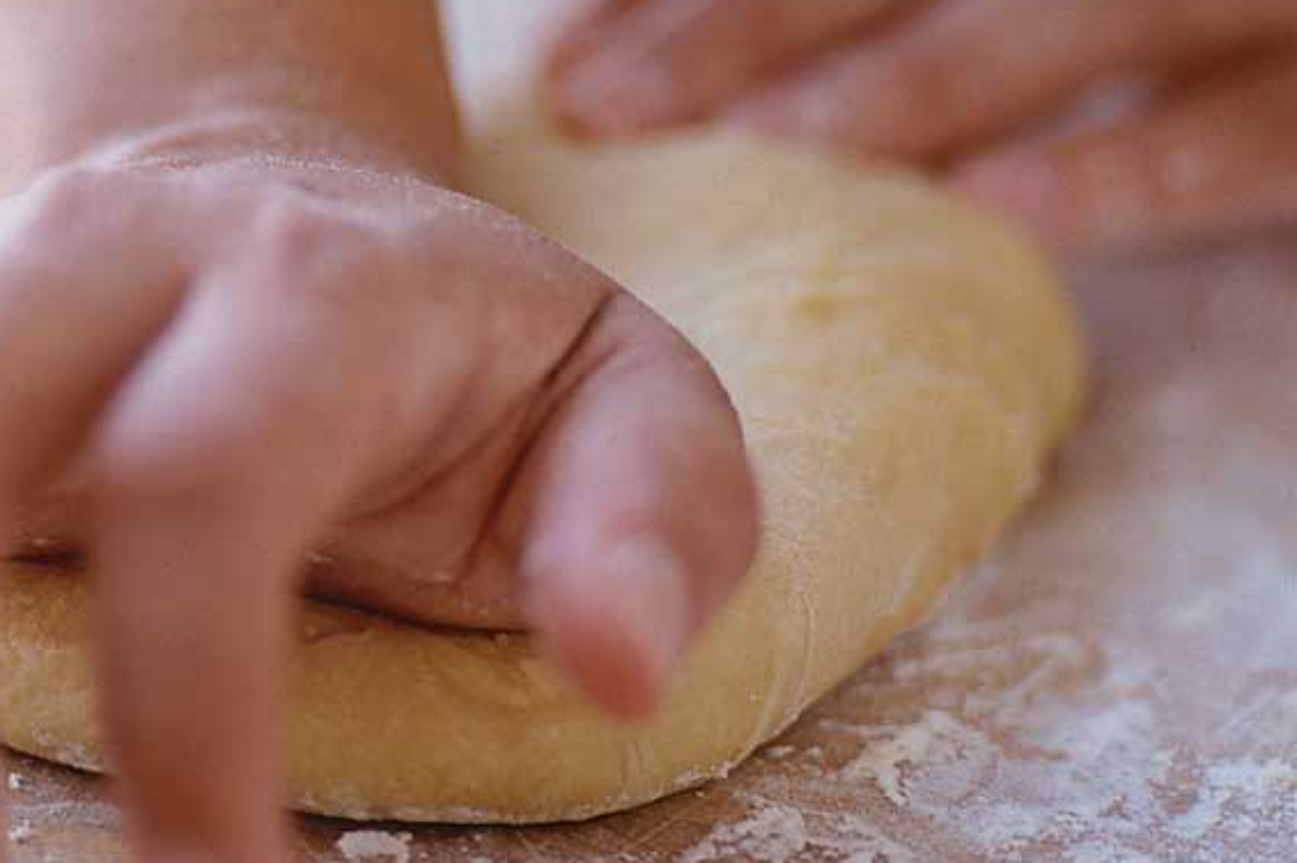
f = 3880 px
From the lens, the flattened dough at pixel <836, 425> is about 55cm away.
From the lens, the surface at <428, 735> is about 48cm away.
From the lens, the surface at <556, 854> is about 48cm away.
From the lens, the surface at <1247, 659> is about 55cm away.
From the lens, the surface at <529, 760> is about 48cm away.
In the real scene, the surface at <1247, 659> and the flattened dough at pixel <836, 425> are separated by 7cm, point to point.
